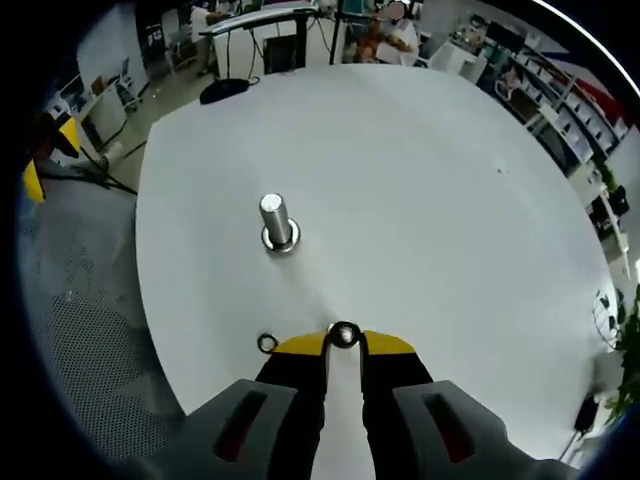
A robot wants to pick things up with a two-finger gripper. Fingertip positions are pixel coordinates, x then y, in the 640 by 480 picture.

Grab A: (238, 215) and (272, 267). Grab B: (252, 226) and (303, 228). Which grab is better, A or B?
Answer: B

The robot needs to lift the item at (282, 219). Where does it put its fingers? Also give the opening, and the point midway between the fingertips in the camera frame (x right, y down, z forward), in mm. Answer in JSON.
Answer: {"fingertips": [[245, 234], [309, 216]], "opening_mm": 56, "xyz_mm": [-46, -13, 170]}

